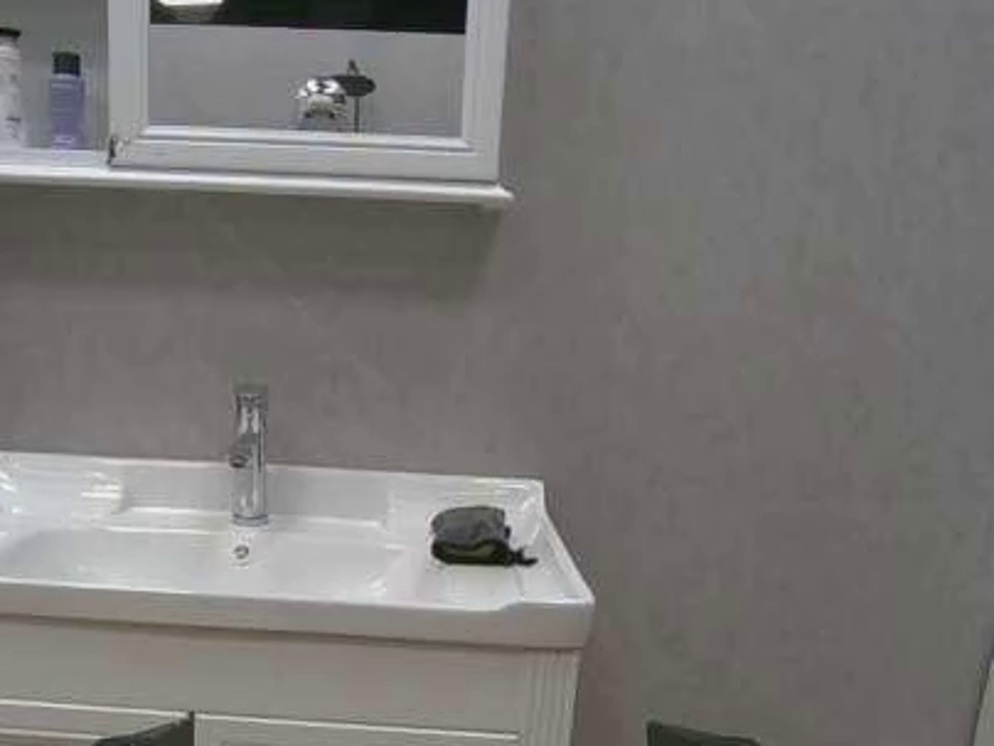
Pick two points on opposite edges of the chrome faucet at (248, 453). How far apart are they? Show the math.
Real size ≈ 18.4 cm
Opposite edges: (248, 385), (248, 525)
Size in pixels = 525 - 385 = 140 px
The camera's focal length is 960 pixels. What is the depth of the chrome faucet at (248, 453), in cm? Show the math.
Distance = focal length · real size / size in pixels = 960 · 18.4 / 140 = 126.2 cm
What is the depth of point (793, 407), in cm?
125.2
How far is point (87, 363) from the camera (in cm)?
129.4
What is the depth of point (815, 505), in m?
1.282
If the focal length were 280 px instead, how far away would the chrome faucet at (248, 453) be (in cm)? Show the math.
Distance = focal length · real size / size in pixels = 280 · 18.4 / 140 = 36.8 cm
